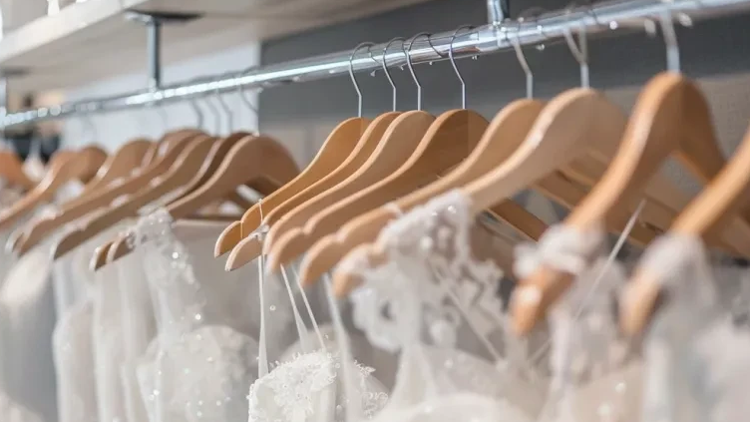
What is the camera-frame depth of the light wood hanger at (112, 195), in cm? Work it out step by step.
Edge pixels: (21, 253), (205, 133)
Real span parallel to the image plane ≈ 25.8 cm
Span in the image = √((205 − 21)² + (253 − 133)²) = 220 px
Focal length ≈ 1110 px
Depth = focal length × real span / span in the image = 1110 × 25.8 / 220 = 130.2 cm
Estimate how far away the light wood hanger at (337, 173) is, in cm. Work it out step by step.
Edge pixels: (226, 270), (396, 111)
Real span parallel to the image plane ≈ 19.5 cm
Span in the image = √((396 − 226)² + (270 − 111)²) = 233 px
Depth = focal length × real span / span in the image = 1110 × 19.5 / 233 = 92.9 cm
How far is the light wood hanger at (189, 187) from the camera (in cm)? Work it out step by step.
Edge pixels: (92, 269), (243, 131)
Real span parallel to the image plane ≈ 22.1 cm
Span in the image = √((243 − 92)² + (269 − 131)²) = 205 px
Depth = focal length × real span / span in the image = 1110 × 22.1 / 205 = 119.7 cm
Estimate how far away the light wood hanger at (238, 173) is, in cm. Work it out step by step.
Edge pixels: (167, 208), (298, 166)
Real span parallel to the image plane ≈ 14.3 cm
Span in the image = √((298 − 167)² + (208 − 166)²) = 138 px
Depth = focal length × real span / span in the image = 1110 × 14.3 / 138 = 115.0 cm
